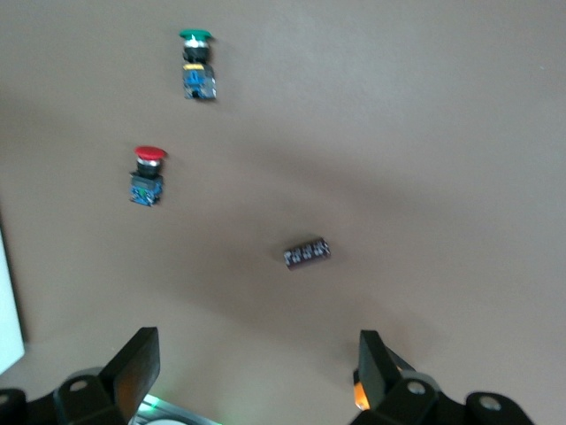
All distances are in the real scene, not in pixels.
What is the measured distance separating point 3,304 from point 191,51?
0.519 meters

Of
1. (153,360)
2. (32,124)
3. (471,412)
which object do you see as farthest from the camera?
(32,124)

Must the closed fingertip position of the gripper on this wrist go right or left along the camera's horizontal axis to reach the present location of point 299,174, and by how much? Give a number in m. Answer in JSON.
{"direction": "right", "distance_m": 0.030}

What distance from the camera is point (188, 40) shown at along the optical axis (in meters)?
0.406

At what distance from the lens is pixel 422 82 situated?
16.47 inches

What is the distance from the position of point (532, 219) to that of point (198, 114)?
18.56 inches

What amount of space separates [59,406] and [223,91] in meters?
0.411

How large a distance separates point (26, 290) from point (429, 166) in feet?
2.232

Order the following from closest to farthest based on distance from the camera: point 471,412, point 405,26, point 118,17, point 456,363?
1. point 471,412
2. point 405,26
3. point 118,17
4. point 456,363

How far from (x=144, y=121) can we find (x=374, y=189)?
1.083ft

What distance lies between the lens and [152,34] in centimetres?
43.5

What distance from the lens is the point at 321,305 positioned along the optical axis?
532 millimetres

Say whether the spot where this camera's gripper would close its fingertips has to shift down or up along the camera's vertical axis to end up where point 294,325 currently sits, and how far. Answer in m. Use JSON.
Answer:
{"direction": "down", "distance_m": 0.119}

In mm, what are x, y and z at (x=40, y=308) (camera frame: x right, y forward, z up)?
(-431, 596, -166)

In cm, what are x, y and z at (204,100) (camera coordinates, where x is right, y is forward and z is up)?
(-10.7, 45.4, 15.1)

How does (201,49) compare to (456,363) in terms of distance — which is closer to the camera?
(201,49)

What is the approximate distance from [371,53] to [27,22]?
44.9cm

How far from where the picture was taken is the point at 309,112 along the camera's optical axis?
17.48 inches

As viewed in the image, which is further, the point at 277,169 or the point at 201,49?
the point at 277,169

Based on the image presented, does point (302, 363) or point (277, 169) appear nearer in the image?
point (277, 169)

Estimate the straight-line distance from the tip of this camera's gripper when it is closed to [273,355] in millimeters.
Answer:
445

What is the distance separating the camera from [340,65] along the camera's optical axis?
1.387 feet

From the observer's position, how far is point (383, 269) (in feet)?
1.647

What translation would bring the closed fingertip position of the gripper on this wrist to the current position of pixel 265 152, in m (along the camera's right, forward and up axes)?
(-0.016, 0.303, 0.143)

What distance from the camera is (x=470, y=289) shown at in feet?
1.629

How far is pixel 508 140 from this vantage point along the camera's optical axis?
42.8cm

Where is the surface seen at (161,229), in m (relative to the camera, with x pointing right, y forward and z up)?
(-0.189, 0.522, -0.024)
